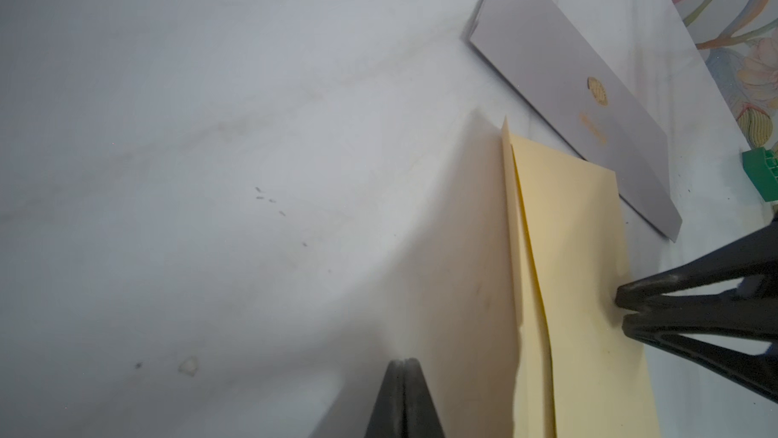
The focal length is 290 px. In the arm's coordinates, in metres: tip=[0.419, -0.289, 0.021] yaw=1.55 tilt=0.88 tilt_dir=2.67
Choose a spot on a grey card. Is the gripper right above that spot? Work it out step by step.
Grey card: at (576, 99)
Where the gripper would land: (395, 372)
Gap right in the picture: about 0.141 m
Gap up in the picture: about 0.154 m
Picture right, in the arm's axes = (cos(yaw), sin(yaw)) = (cos(1.55), sin(1.55)) = (0.021, 1.000)
Picture up, in the arm's axes = (-sin(yaw), cos(yaw)) = (-1.000, 0.021)
Move = gap right * picture right + gap up * picture up = 0.141 * (0.021, 1.000) + 0.154 * (-1.000, 0.021) = (-0.151, 0.144) m
Target = tip + move = (0.419, -0.289) + (-0.151, 0.144) = (0.268, -0.145) m
Length of the move = sqrt((-0.151)^2 + 0.144^2) = 0.209 m
Lined up (within 0.02 m)? 0.209 >= 0.02, so no
